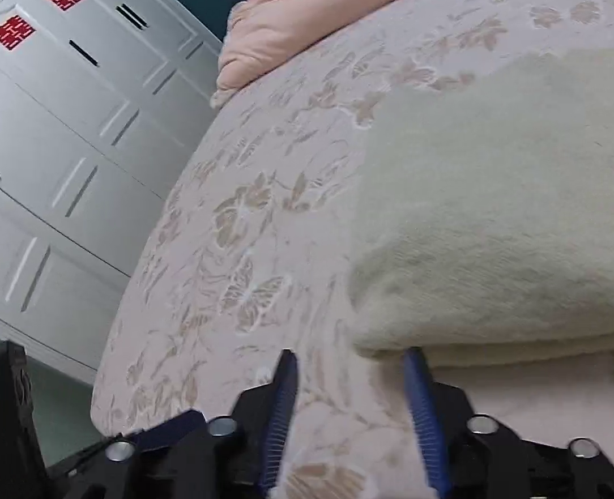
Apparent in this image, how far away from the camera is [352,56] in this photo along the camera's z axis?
63.5cm

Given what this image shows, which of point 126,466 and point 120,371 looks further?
point 120,371

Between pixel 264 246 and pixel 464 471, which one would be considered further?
pixel 264 246

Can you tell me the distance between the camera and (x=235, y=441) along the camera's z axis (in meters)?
0.073

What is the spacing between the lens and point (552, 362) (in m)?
0.151

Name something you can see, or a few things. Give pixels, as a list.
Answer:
- garment (548, 210)

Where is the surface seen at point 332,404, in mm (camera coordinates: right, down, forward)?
(17, 110, 234)

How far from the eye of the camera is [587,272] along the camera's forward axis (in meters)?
0.111

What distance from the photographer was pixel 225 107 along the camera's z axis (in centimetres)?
107.0

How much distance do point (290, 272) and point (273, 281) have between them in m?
0.024

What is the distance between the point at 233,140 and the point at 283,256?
1.604ft

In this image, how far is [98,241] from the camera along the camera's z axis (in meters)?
1.238

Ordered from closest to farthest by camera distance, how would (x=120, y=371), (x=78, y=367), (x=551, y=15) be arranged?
(x=551, y=15)
(x=120, y=371)
(x=78, y=367)

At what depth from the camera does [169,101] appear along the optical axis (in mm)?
1659

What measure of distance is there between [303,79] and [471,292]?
0.711m

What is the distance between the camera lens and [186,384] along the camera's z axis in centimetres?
37.0

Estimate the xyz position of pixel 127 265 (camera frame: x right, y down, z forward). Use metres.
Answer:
(-0.746, 0.055, 1.318)

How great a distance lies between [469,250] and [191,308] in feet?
1.292
